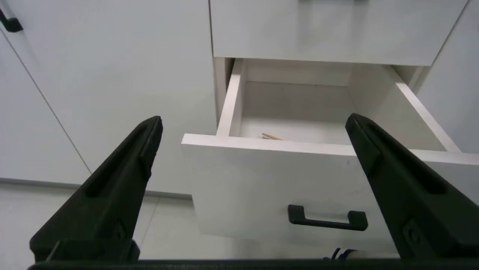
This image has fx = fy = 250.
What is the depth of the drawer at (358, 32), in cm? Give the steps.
Physical span ~ 37.8 cm
Edges: (212, 32), (449, 32)
Span in the image = 449 - 212 = 237 px
Depth = focal length * physical span / span in the image = 250 * 37.8 / 237 = 39.9 cm
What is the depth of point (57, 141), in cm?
63.0
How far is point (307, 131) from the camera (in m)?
0.55
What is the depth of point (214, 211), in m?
0.36
